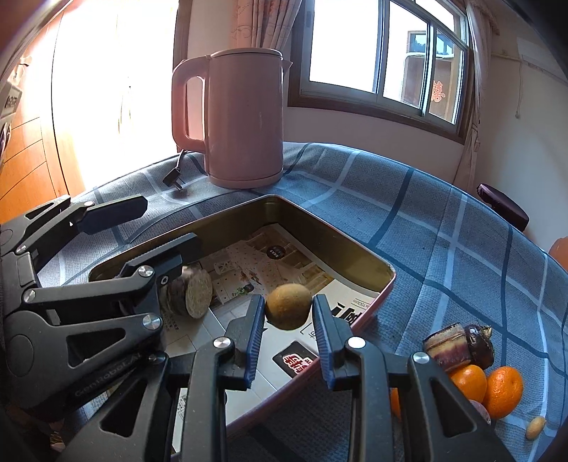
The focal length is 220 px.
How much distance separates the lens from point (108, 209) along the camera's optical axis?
0.350ft

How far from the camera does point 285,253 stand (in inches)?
8.62

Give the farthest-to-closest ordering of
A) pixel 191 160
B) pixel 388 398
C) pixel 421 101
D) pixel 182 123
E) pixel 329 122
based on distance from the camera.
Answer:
pixel 421 101 > pixel 329 122 > pixel 191 160 > pixel 182 123 > pixel 388 398

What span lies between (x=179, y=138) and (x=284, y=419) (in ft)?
1.269

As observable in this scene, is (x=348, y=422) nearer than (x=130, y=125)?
Yes

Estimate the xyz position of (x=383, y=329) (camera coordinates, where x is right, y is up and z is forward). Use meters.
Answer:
(0.080, -0.070, 0.157)

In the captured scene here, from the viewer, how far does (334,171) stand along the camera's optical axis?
14.07 inches

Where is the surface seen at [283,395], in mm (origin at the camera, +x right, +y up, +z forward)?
(-1, -74, 88)

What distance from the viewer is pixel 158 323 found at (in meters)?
0.067

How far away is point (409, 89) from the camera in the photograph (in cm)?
111.1

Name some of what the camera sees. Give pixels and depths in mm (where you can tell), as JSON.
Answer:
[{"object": "metal tin", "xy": [359, 249], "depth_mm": 166}, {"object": "blue checked cloth", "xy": [444, 227], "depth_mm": 258}, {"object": "round brown fruit", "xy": [288, 309], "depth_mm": 108}, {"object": "pink kettle", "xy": [245, 117], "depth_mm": 281}, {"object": "oranges", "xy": [504, 391]}]

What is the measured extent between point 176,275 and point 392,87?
65.39 inches

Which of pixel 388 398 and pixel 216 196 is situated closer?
pixel 388 398

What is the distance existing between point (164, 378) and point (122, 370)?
0.016 m

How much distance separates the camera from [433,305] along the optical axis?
17.2 centimetres

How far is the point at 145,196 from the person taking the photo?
0.985ft

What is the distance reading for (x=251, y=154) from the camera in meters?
0.314

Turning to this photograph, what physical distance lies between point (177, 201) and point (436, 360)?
34.9 centimetres
